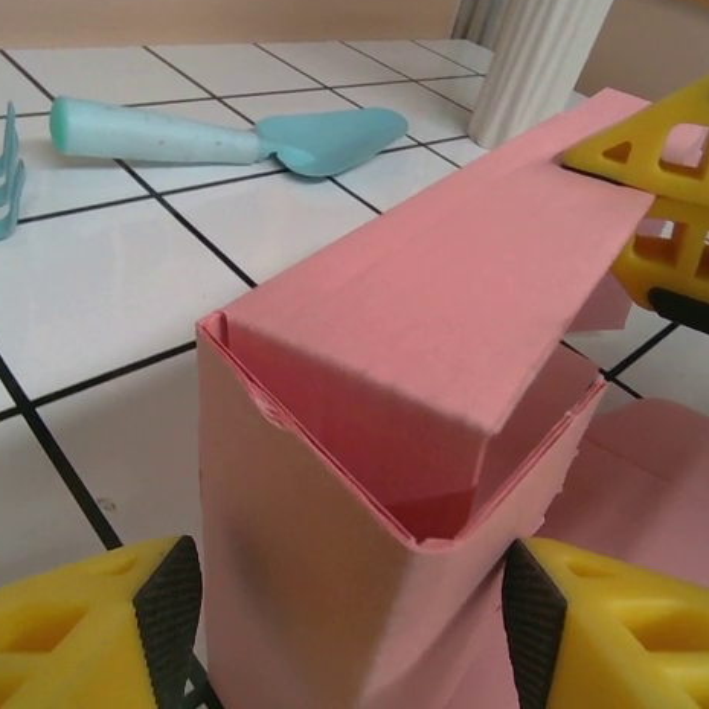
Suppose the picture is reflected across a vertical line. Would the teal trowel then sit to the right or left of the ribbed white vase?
Right.
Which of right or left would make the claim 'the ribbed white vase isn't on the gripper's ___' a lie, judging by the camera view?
Right.
